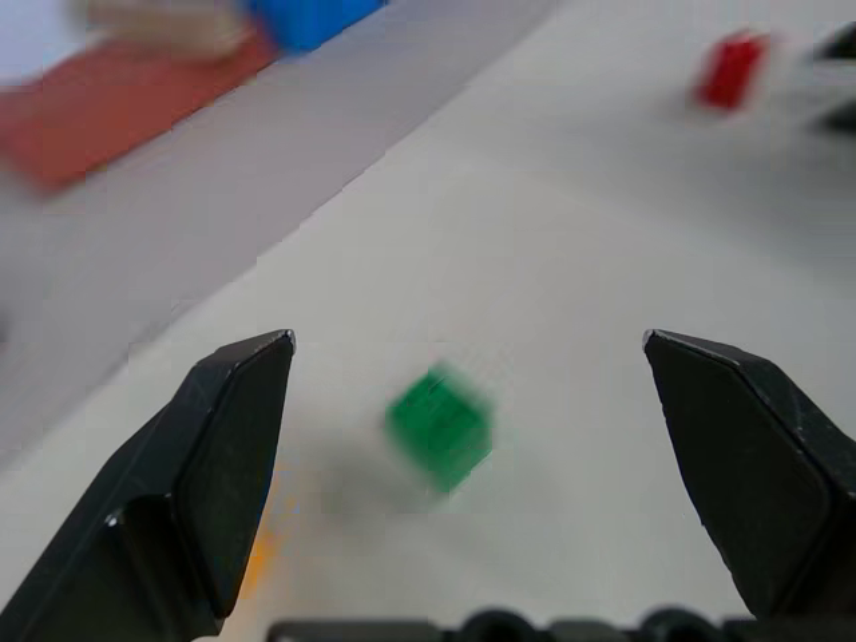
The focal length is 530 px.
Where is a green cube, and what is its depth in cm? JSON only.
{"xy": [439, 427], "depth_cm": 20.2}
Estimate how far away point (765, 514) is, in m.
0.069
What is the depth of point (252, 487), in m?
0.078
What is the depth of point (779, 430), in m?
0.067
